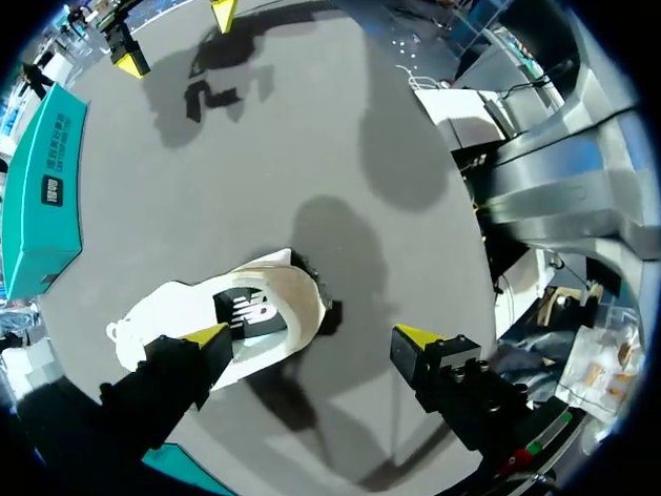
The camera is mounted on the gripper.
**Give the depth of the surface at <220, 73> relative to the camera. Answer in centimeters.**
23.2

**Give the depth of the surface at <448, 220> relative to the camera. Answer in centimeters.**
27.4

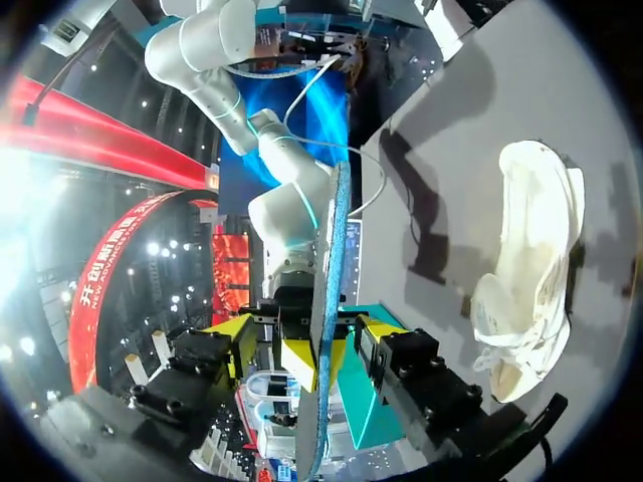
**Give the depth of the surface at <157, 127> relative to the camera. Answer in centimeters.**
381.6

**Give the depth of the surface at <388, 161> relative to the camera. Answer in centimeters.**
61.5

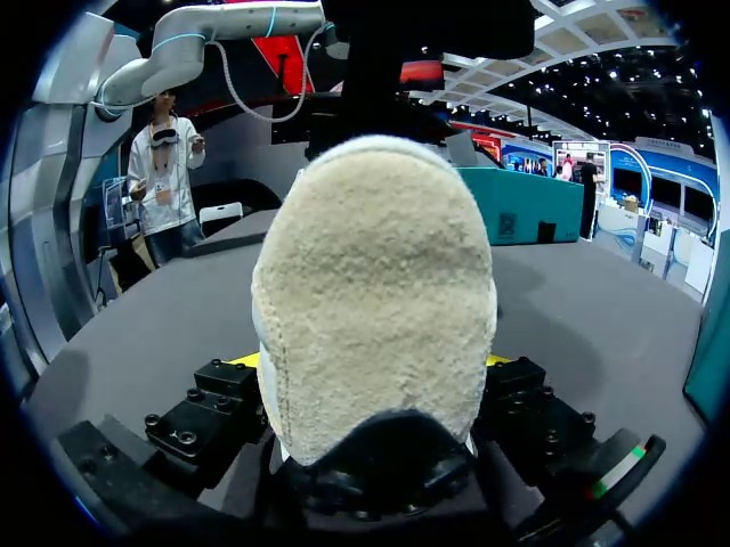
**Give the depth of the surface at <222, 275> relative to the camera. Answer in centimeters.**
30.1

**Give the depth of the surface at <236, 238> relative to the camera. Answer in centimeters.**
49.8

